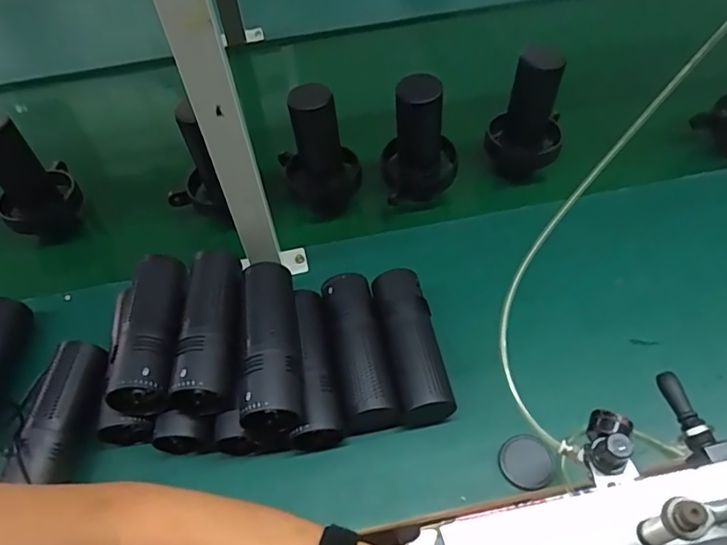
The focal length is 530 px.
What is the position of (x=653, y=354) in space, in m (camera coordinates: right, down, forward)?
(0.316, 0.091, 0.582)

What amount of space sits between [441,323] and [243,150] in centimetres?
29.7

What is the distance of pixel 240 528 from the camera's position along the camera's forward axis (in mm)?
300

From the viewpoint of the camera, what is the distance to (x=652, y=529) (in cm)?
33.7

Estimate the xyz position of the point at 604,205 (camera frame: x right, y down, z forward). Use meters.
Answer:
(0.303, -0.083, 0.680)

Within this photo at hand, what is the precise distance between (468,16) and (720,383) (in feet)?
2.852

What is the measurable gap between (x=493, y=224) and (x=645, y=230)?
0.182 m

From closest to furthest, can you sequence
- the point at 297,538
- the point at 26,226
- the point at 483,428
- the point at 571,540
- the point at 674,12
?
the point at 297,538
the point at 571,540
the point at 483,428
the point at 26,226
the point at 674,12

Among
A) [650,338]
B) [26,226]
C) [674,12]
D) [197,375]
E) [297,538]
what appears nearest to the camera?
[297,538]

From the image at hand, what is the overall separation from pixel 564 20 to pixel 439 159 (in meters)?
0.709

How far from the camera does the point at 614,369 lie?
0.586 metres

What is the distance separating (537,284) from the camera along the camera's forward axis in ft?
2.003

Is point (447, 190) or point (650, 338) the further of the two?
point (447, 190)

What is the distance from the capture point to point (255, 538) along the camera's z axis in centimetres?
29.6

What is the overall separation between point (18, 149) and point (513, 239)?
61.4 centimetres

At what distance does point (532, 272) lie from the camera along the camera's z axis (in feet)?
2.009

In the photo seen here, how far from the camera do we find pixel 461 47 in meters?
1.188

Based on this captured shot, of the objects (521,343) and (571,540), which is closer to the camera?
(571,540)

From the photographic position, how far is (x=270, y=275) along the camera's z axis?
1.795ft

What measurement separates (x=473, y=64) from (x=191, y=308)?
0.973 meters

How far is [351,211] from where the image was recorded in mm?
734

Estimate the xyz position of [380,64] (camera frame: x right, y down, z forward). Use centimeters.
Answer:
(3.6, -45.2, 118.3)

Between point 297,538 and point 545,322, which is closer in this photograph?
point 297,538
